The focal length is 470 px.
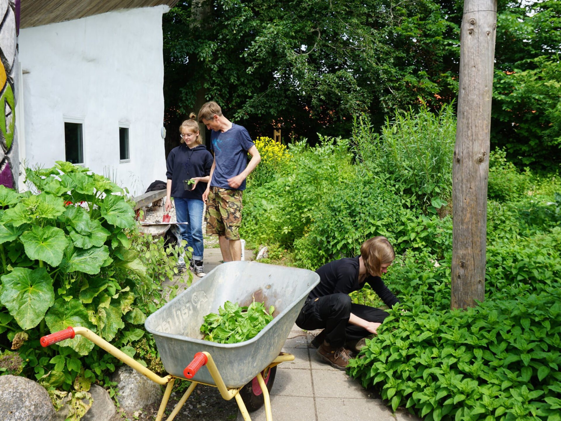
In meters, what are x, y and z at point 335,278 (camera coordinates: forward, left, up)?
(3.59, -0.41, -0.52)

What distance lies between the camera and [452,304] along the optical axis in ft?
10.9

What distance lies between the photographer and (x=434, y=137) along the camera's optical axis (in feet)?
19.7

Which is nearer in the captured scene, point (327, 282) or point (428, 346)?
point (428, 346)

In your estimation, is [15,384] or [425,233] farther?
[425,233]

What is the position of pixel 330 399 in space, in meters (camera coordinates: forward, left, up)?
(3.11, -0.33, -1.24)

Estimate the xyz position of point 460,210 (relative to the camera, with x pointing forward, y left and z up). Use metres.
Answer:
(3.18, -1.21, 0.00)

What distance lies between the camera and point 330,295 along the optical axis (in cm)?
340

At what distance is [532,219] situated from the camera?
235 inches

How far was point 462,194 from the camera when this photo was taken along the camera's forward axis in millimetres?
3156

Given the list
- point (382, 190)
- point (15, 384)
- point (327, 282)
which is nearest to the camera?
point (15, 384)

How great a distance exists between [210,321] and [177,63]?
49.6ft

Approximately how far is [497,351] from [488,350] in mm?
68

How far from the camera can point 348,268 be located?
11.5ft

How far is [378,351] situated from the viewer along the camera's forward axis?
308 centimetres

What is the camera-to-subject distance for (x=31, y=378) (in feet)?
8.69

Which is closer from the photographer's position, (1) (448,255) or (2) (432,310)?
(2) (432,310)

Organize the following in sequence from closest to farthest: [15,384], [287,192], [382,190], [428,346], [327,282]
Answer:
[15,384] < [428,346] < [327,282] < [382,190] < [287,192]

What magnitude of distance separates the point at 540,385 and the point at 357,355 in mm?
1131

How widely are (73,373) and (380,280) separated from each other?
219 centimetres

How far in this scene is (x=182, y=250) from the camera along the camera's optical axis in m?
3.59

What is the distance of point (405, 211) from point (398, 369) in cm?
260

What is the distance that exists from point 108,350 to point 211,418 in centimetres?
98
